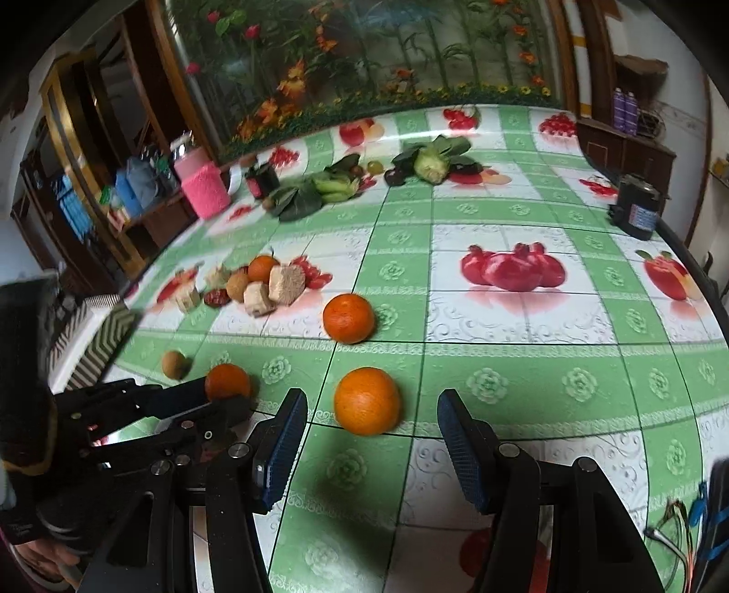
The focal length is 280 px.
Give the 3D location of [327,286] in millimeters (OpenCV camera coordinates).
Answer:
(-32, -31, 228)

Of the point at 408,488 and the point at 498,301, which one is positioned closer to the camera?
the point at 408,488

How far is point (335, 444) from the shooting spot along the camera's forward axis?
13.9 cm

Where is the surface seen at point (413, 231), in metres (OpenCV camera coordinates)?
(0.045, -0.089, 0.256)

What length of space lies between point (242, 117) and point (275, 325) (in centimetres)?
142.5

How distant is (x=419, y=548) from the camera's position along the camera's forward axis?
0.094m

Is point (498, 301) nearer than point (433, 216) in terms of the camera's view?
Yes

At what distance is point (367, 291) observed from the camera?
0.699 feet

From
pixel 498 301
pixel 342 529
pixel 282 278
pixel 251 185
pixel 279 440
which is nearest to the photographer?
pixel 279 440

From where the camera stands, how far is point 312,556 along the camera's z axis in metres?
0.100

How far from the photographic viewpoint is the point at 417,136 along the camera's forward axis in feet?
1.406

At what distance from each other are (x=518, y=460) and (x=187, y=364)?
0.248 meters

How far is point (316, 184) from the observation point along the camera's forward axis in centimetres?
32.7

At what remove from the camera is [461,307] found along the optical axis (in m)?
0.182

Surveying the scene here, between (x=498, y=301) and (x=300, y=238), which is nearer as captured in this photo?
(x=498, y=301)

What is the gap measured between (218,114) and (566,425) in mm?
1691

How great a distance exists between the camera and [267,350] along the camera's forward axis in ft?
0.649

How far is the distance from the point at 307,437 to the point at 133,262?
240.4 cm

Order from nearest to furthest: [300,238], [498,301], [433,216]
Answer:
1. [498,301]
2. [433,216]
3. [300,238]

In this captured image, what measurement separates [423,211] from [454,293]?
0.130 m

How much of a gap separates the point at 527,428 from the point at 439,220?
21.0 centimetres

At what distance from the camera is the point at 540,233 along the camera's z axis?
21.6 centimetres

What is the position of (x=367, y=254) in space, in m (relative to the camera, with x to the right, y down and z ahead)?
(0.000, -0.062, 0.245)
